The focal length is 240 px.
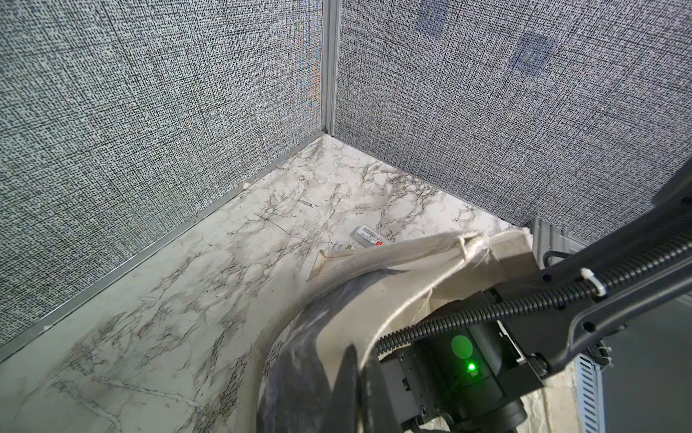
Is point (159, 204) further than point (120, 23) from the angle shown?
Yes

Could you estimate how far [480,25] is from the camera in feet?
1.77

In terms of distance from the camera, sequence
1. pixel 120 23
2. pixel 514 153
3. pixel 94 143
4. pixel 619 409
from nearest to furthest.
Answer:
pixel 120 23, pixel 94 143, pixel 619 409, pixel 514 153

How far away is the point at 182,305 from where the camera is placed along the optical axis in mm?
424

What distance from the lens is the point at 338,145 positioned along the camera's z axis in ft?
2.63

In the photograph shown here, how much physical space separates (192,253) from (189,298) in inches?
3.77

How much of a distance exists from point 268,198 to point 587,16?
2.426 feet

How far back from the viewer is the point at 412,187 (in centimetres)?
70.5

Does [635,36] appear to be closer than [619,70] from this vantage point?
Yes

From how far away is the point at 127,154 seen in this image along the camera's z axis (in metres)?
0.42

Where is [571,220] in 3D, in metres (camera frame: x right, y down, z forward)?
(0.614, 0.003, 0.669)

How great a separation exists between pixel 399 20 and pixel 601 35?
411mm

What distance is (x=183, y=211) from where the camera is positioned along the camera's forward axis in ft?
1.78

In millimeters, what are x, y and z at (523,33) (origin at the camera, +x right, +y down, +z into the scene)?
(367, -369, 511)

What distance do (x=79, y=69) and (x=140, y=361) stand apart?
15.70 inches

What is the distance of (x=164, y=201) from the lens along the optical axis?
50.4cm

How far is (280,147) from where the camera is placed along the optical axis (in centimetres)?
74.3

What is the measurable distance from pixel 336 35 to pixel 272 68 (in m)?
0.24

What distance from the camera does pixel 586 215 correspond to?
2.109ft

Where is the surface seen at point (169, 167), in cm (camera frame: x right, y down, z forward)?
(-36.7, -9.8, 48.8)

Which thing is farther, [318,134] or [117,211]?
[318,134]

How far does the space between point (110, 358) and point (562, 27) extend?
3.166 feet

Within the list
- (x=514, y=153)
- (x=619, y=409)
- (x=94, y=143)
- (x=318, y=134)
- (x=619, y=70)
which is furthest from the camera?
(x=318, y=134)
